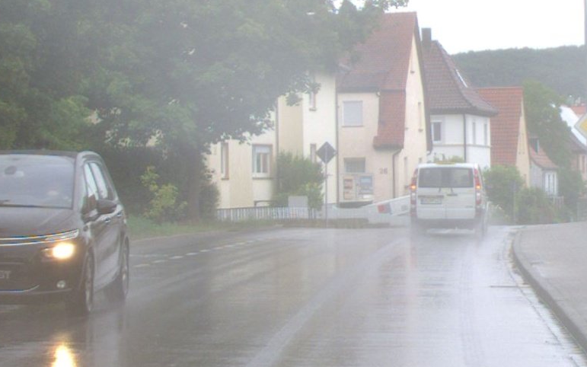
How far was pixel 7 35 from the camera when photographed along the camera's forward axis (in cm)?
3577

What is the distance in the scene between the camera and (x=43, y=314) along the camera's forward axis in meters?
25.3

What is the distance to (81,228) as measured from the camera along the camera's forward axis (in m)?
25.7

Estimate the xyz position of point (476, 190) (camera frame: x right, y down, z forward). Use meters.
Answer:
(4.51, 0.17, 64.26)

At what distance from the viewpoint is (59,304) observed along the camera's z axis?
26440 millimetres

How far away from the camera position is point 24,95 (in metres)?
35.5

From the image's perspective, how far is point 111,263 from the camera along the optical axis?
2583 centimetres

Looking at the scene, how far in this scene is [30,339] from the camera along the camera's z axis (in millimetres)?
25577

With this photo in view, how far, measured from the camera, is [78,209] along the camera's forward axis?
25817mm

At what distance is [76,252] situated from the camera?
25.6m
